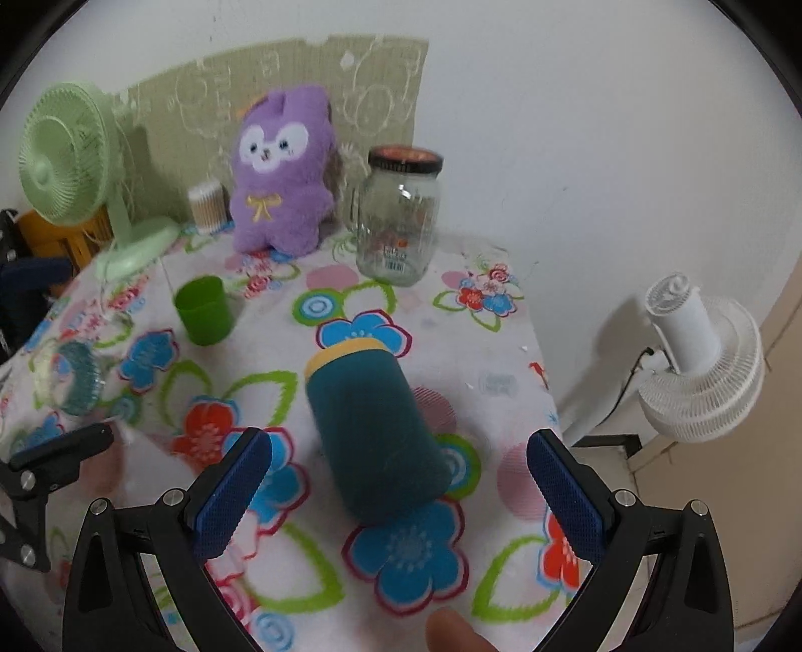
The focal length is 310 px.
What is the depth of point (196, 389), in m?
0.217
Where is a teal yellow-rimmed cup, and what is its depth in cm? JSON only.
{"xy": [373, 431], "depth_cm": 16.1}
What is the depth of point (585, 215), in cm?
38.7
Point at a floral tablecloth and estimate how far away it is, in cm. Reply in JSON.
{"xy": [281, 591], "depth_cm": 13.1}
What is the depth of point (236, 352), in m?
0.250
